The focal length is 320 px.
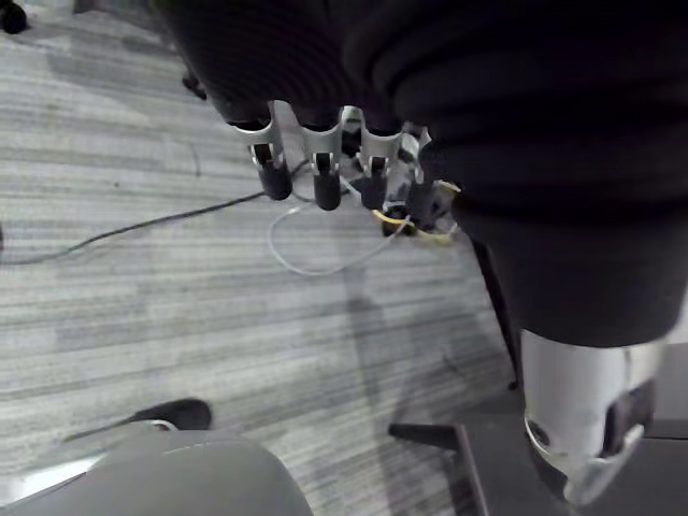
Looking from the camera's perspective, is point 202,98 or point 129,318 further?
point 202,98

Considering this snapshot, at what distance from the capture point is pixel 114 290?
1.713 ft

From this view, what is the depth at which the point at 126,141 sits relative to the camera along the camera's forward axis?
2.021 ft

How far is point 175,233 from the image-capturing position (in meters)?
0.601

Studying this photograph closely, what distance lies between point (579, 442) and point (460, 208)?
0.058m

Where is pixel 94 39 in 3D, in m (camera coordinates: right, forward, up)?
(-0.540, 0.652, 0.478)

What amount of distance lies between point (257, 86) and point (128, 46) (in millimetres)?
878

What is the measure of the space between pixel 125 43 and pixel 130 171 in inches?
12.77

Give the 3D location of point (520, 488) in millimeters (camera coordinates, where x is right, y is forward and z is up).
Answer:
(196, 372, -257)

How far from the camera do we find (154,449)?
0.463 ft

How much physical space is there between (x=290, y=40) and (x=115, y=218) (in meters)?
0.644

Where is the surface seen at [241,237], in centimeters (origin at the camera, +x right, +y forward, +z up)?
(-23.1, 66.0, 6.5)

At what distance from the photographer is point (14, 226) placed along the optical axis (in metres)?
0.487

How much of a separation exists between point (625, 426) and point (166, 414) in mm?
586

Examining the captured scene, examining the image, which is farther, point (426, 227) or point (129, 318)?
point (426, 227)

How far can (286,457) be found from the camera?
0.561m

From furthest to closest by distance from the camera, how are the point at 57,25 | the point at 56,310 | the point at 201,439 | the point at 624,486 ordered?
1. the point at 57,25
2. the point at 56,310
3. the point at 624,486
4. the point at 201,439

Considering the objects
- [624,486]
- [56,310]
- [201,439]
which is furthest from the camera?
[56,310]

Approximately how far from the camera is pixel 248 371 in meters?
0.579

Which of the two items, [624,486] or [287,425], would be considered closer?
[624,486]

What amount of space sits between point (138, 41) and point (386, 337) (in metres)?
0.863

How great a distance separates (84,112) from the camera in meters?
0.597

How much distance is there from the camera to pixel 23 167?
1.704 feet
